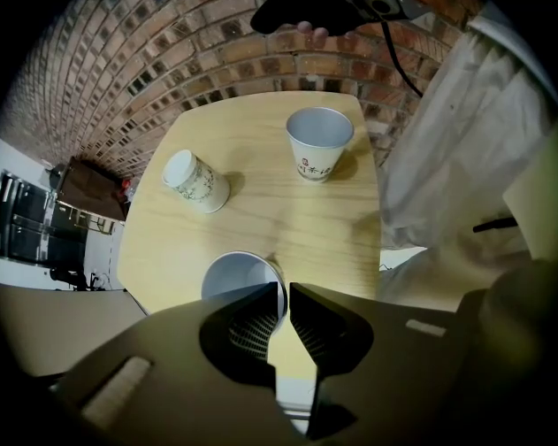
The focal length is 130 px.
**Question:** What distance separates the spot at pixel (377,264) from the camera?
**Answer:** 15.7 cm.

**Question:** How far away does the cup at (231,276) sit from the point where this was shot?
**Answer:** 12.3 cm.

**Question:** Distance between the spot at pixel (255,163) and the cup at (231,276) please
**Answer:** 19.1 cm.

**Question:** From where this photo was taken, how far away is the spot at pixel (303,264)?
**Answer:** 17.4 cm.

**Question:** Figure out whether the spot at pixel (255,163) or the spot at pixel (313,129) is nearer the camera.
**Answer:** The spot at pixel (313,129).

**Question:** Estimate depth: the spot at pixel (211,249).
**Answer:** 20.0 cm.

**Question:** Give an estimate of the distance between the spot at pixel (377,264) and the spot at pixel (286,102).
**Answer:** 39.6 cm.

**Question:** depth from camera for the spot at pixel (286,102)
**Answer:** 26.5 cm.

